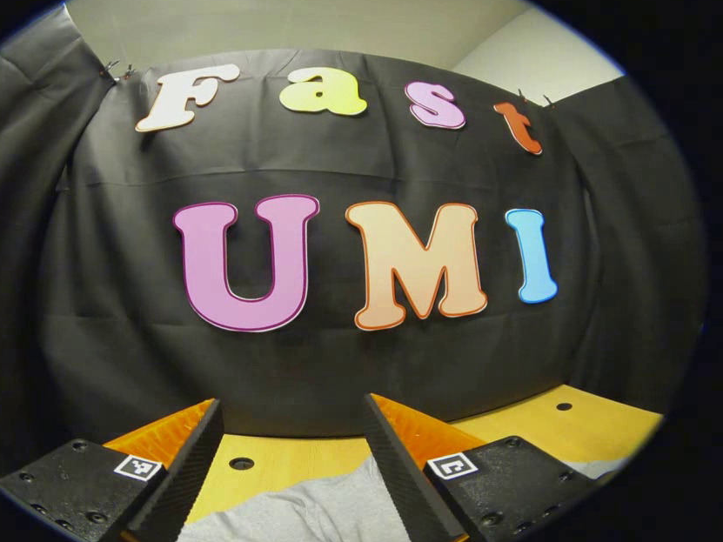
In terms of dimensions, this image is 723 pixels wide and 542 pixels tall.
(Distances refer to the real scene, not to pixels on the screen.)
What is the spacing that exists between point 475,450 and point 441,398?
61.2 cm

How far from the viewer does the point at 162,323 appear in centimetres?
45.8

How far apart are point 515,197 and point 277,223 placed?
66.3cm

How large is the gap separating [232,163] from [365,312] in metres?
0.462

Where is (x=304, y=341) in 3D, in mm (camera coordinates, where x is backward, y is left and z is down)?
(-533, 111, 161)

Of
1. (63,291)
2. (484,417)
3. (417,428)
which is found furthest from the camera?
(484,417)

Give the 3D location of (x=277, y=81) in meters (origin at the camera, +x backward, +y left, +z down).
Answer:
(-0.568, 0.184, -0.592)

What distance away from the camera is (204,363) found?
48.1cm

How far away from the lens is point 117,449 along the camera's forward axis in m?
0.050

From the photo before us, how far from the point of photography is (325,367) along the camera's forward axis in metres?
0.542

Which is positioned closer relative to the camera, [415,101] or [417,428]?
[417,428]

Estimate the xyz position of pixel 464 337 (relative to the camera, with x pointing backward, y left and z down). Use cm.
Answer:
(-61.1, -24.9, 17.0)

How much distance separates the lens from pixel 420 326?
592 millimetres

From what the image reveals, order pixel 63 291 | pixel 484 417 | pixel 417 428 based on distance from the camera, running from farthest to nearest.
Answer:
pixel 484 417, pixel 63 291, pixel 417 428

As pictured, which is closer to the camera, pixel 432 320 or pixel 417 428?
pixel 417 428

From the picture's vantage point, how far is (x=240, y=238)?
0.515 meters

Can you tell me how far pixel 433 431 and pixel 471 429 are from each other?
0.609m

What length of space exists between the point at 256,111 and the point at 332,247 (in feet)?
1.420

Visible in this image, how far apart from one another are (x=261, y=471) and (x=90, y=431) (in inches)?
17.92

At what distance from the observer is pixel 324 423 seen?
533 millimetres

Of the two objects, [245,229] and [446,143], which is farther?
[446,143]

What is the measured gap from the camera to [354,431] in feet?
1.790

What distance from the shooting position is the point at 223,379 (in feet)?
1.608
